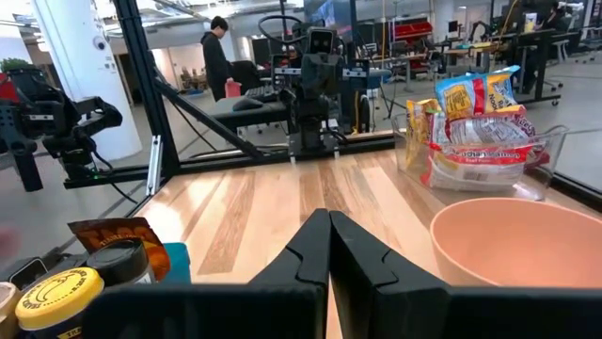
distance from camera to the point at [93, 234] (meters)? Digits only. 0.287
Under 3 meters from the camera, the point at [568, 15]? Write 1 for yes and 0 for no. 0
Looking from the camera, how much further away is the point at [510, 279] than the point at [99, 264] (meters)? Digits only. 0.061
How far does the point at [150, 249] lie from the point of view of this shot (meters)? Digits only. 0.296
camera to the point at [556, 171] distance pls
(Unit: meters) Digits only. 0.489
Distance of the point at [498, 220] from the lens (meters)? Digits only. 0.327
